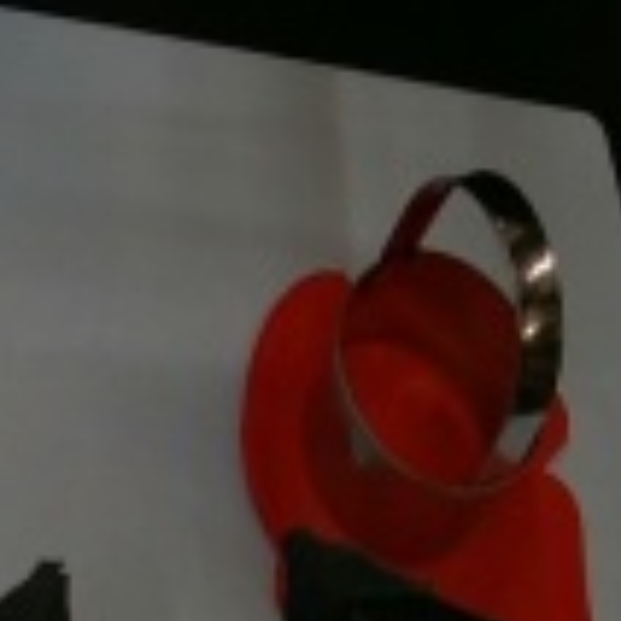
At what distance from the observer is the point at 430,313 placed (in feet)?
0.82

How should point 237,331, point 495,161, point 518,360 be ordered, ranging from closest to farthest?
1. point 518,360
2. point 237,331
3. point 495,161

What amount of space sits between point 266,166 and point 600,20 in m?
0.15

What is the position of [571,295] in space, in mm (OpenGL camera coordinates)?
(80, 3, -305)

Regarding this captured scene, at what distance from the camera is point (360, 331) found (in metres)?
0.26

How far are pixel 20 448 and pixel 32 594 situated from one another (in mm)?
114

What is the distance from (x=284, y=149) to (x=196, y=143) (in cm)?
2.9

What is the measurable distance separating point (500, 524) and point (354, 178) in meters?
0.10

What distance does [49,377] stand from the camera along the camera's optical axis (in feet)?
0.79

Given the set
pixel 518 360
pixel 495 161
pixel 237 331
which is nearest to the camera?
pixel 518 360

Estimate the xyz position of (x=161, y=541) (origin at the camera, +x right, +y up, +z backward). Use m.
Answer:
(-0.038, -0.044, -0.228)

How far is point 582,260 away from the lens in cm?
31.3

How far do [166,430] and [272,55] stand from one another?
0.12 meters

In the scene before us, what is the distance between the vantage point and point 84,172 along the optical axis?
0.27 meters

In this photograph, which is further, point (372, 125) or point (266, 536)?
point (372, 125)

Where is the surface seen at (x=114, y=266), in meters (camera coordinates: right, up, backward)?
(-0.056, 0.010, -0.261)

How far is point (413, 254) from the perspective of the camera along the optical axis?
0.24 m

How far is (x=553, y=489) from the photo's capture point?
0.27m

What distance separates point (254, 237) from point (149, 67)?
0.191 ft

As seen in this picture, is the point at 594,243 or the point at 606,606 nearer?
the point at 606,606

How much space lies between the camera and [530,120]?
0.34m

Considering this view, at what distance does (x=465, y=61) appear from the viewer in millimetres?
342

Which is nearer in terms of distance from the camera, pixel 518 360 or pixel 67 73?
pixel 518 360
